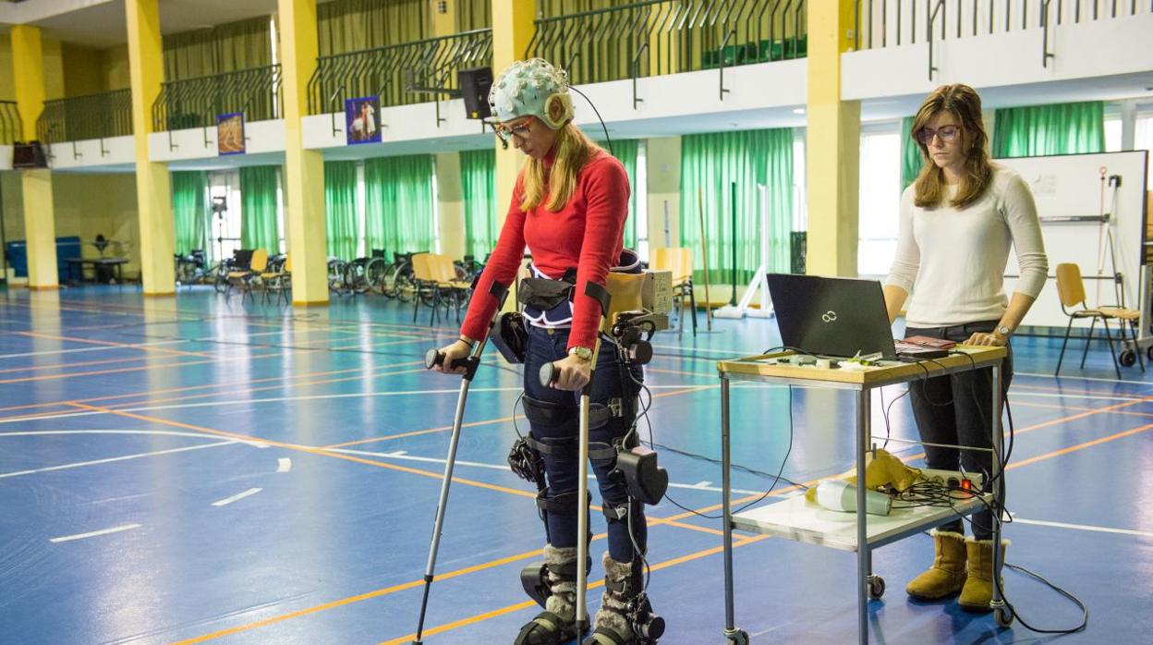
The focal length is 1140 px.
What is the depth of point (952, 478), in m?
3.36
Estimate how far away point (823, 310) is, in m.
3.09
